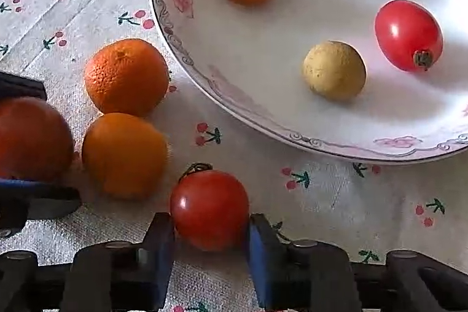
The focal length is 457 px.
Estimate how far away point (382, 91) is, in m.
0.189
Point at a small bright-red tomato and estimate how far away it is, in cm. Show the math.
Position in the image: (210, 207)
Endpoints: (196, 248), (221, 171)
Size in the image = sqrt((221 - 196)^2 + (248 - 171)^2) = 81 px
True size ≈ 2.6 cm
Depth = focal length * true size / size in the image = 457 * 2.6 / 81 = 14.7 cm
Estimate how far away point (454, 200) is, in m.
0.170
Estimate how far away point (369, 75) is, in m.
0.195
